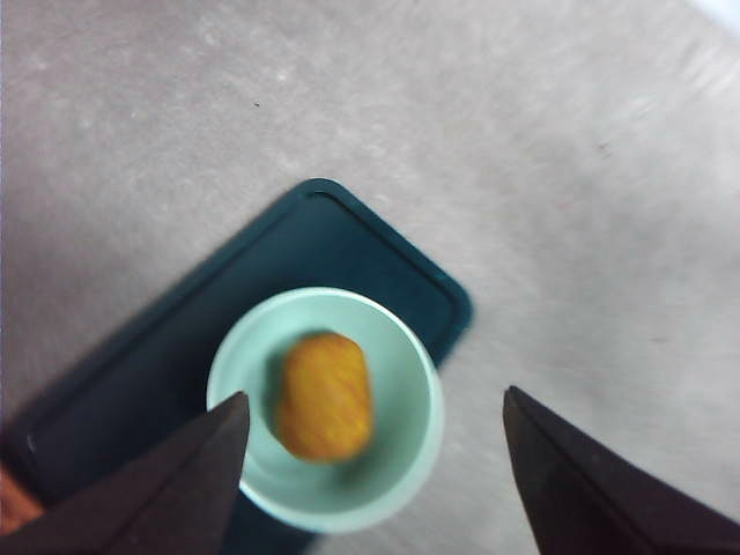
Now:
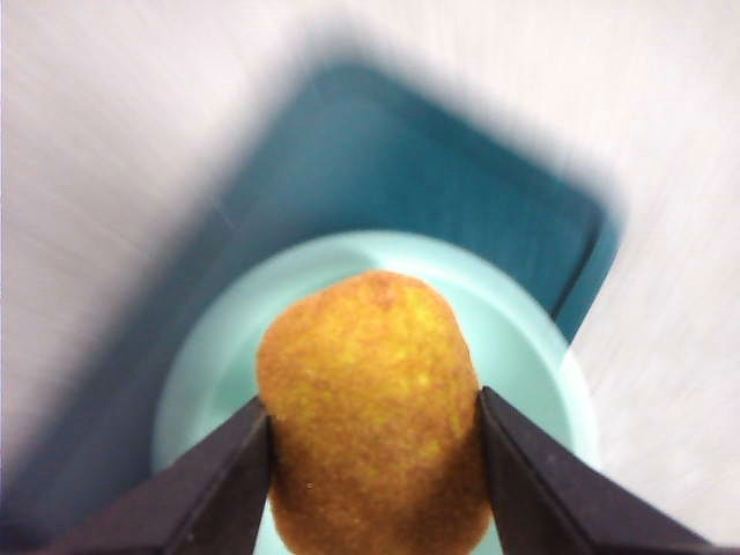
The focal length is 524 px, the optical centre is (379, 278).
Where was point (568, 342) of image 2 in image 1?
[439, 370]
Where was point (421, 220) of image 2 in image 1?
[360, 282]
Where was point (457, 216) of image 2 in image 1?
[382, 284]
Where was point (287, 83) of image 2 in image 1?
[288, 186]
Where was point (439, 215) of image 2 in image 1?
[371, 281]
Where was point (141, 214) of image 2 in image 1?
[179, 247]
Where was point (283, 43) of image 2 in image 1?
[289, 162]
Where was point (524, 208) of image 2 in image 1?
[422, 286]
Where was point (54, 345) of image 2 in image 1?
[104, 319]
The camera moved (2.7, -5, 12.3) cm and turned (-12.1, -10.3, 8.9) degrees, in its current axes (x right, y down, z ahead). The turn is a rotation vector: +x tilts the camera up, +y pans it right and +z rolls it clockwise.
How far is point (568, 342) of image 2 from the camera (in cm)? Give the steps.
Same point in image 1: (439, 370)
Lens distortion: small
With the camera's turn undone = (439, 370) rotated by (12.1, 10.3, -8.9) degrees = (541, 242)
Shift in y = 242 - 342 = -100 px
Pixels from centre = 242 - 278 = -36 px
Depth = (focal length · move down - pixels from centre · move ahead) / shift = (524 · (-5) - (-36) · 12.3) / (-100) = (-2620 - (-442.8)) / (-100) = -2177.2 / (-100) = 21.8 cm
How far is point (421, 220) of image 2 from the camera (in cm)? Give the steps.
Same point in image 1: (360, 282)
Lens distortion: small
With the camera's turn undone = (360, 282) rotated by (12.1, 10.3, -8.9) degrees = (447, 165)
Shift in y = 165 - 220 = -55 px
Pixels from centre = 165 - 278 = -113 px
Depth = (focal length · move down - pixels from centre · move ahead) / shift = (524 · (-5) - (-113) · 12.3) / (-55) = (-2620 - (-1389.9)) / (-55) = -1230.1 / (-55) = 22.4 cm
